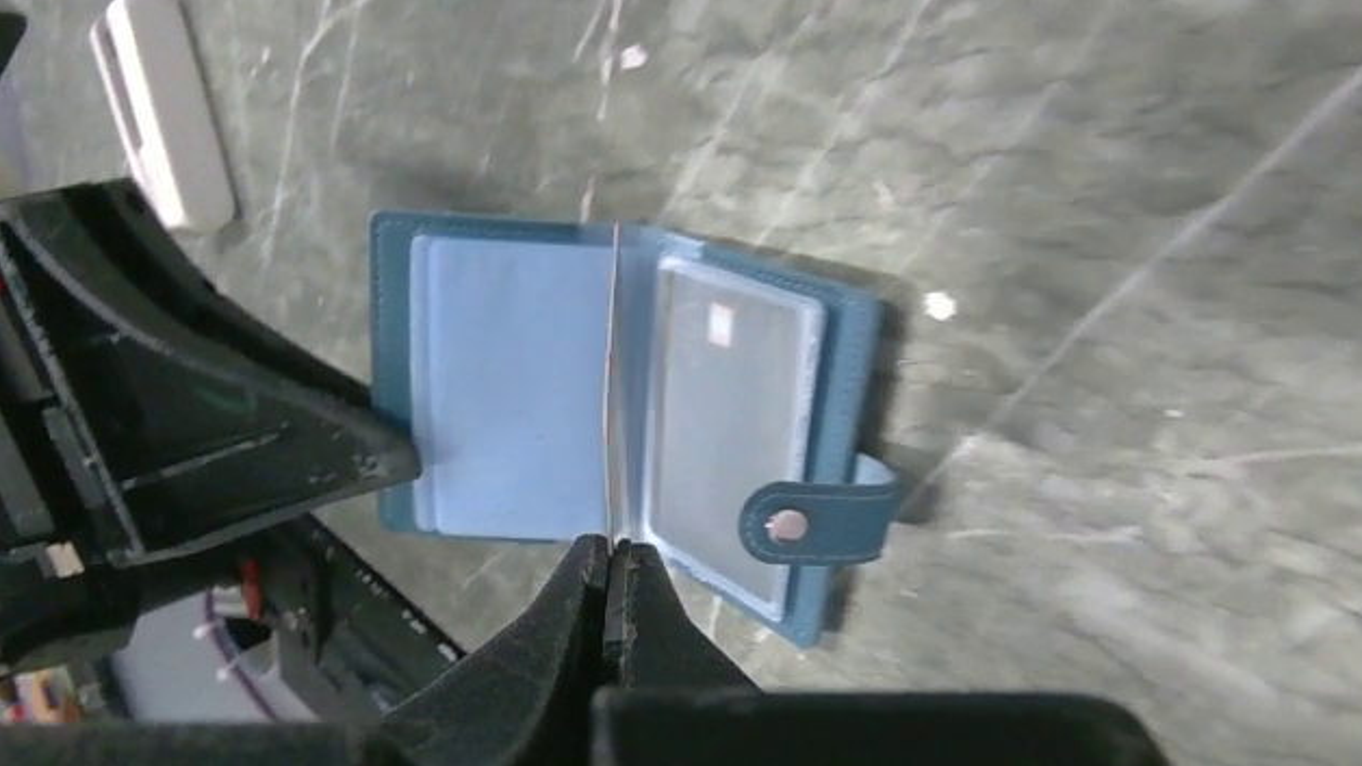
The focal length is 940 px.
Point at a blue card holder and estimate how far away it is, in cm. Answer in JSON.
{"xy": [623, 369], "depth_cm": 27.8}
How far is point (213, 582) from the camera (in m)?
0.511
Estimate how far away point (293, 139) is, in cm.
38.9
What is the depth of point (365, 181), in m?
0.364
